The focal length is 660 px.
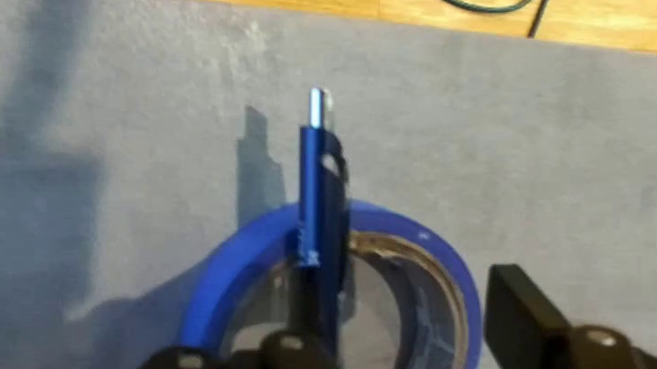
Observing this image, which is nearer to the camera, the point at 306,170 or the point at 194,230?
the point at 306,170

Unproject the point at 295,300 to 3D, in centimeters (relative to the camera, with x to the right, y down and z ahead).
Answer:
(-0.7, 2.6, 14.5)

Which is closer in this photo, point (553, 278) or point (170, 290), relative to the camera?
point (170, 290)

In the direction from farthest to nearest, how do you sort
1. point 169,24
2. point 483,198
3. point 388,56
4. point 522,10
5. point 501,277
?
point 522,10
point 483,198
point 388,56
point 169,24
point 501,277

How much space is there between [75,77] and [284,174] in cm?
6.7

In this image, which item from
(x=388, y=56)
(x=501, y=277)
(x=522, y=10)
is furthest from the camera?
(x=522, y=10)

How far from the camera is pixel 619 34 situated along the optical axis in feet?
4.100

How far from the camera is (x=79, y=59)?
0.178 metres

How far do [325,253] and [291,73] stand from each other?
0.057m

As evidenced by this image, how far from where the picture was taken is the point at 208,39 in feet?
0.624

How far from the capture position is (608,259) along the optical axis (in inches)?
10.44

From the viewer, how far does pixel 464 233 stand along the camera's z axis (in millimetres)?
237

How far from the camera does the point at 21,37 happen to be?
6.73 inches

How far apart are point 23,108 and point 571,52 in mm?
179

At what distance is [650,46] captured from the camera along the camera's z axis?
128.2 cm

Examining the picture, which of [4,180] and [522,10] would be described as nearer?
[4,180]

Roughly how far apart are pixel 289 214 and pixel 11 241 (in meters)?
0.079

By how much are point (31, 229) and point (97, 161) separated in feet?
0.087

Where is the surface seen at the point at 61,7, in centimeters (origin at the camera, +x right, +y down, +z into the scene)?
(-7.0, -4.6, 17.4)

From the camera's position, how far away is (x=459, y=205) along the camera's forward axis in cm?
23.4

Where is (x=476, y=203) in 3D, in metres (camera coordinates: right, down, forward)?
(0.052, 0.007, 0.236)

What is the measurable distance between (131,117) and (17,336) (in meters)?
0.071

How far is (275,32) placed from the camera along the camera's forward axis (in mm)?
198
